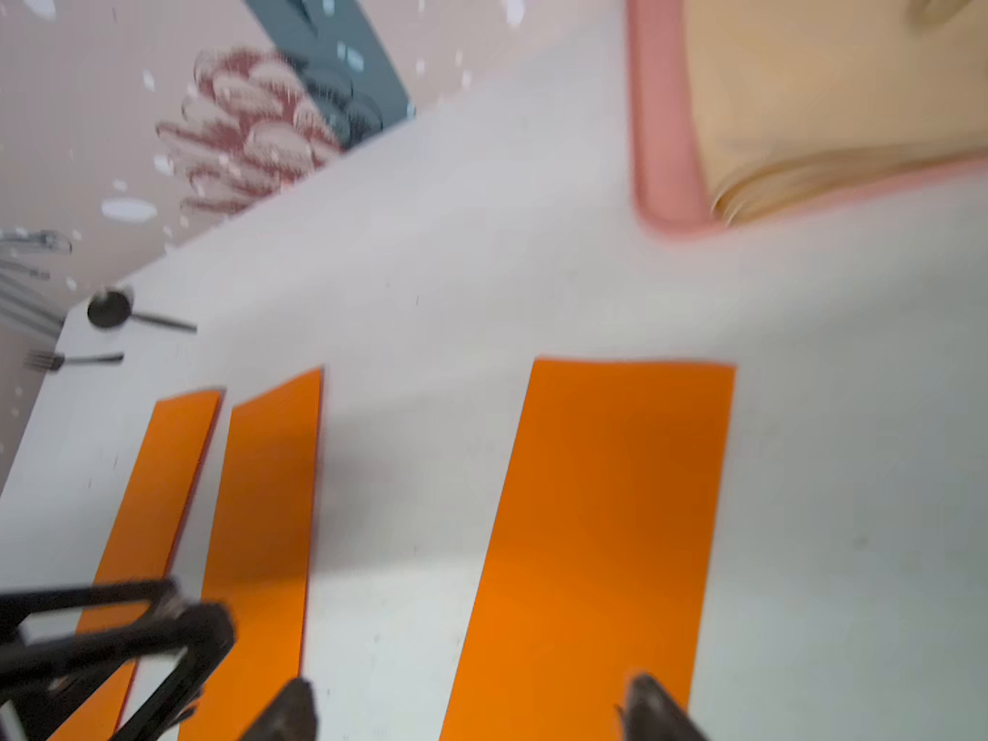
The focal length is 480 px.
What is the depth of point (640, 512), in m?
0.231
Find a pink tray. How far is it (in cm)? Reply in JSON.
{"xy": [661, 148], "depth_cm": 29.1}
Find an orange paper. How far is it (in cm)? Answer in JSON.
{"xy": [593, 521], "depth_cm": 24.0}
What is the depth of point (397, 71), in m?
0.441
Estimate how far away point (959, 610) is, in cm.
17.0
